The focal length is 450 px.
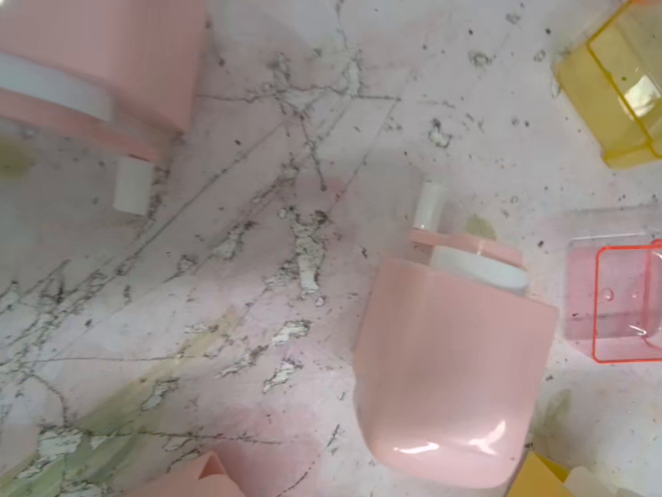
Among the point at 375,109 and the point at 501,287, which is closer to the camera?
the point at 501,287

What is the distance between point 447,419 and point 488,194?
0.116 metres

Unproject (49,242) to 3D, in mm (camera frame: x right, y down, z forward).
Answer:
(-114, -1, 206)

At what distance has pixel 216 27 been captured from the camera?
206mm

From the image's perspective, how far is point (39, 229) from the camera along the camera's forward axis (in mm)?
206

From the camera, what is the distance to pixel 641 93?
213 mm

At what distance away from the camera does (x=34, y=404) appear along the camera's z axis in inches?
8.19

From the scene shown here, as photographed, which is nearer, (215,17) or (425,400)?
(425,400)

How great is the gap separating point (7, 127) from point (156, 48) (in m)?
0.092

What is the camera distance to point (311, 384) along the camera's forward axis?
0.694 feet

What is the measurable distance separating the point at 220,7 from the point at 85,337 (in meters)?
0.143

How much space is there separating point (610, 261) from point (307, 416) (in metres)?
0.171

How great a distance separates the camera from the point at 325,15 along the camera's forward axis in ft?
0.678

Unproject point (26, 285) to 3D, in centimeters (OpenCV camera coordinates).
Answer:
(-12.4, 1.6, 20.7)

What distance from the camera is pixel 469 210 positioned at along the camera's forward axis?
0.212m

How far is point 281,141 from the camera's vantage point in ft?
0.682

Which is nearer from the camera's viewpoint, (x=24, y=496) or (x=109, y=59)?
(x=109, y=59)

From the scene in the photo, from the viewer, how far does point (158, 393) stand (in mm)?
210

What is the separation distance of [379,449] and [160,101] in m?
0.128

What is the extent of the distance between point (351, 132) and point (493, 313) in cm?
10.9

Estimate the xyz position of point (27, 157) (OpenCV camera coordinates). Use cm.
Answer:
(-12.0, -3.3, 20.5)
